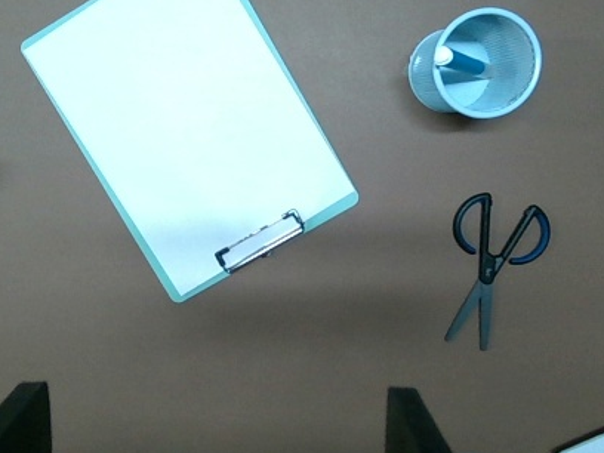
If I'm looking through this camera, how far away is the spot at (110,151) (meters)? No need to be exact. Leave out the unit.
0.57
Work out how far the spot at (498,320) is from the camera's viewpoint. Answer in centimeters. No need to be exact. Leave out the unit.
62
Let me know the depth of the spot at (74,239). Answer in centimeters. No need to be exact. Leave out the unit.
58
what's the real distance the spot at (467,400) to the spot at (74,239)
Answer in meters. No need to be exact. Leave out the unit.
0.45
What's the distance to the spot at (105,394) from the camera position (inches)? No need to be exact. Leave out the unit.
24
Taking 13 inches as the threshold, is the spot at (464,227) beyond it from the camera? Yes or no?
Yes
